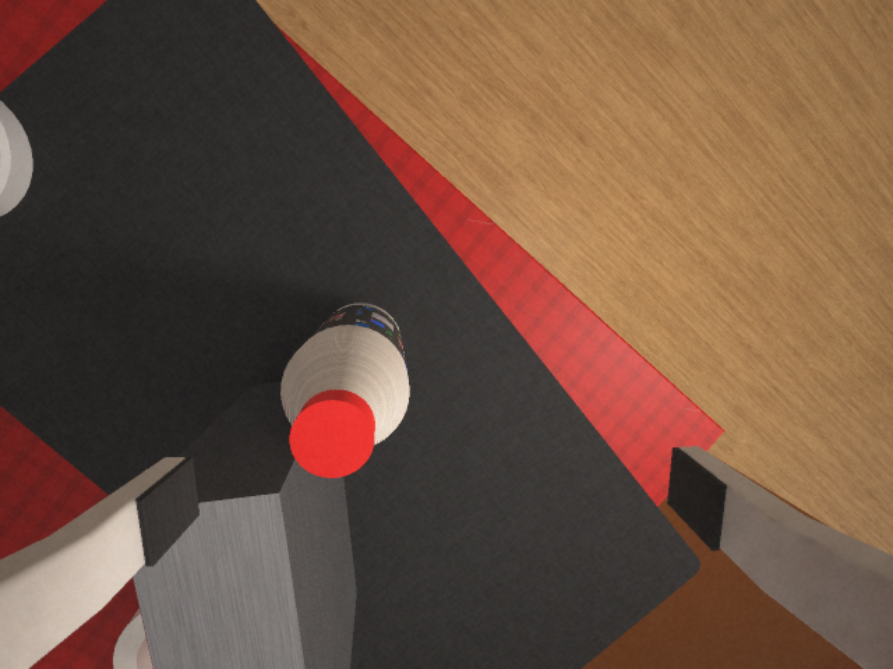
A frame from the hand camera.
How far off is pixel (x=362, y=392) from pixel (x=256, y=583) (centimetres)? 9
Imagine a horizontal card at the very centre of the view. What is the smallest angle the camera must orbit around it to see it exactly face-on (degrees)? 13
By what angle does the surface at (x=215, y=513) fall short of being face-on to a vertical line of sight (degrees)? 0
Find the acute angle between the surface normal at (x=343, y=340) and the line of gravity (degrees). 64
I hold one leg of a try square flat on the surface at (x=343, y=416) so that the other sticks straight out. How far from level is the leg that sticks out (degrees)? 90
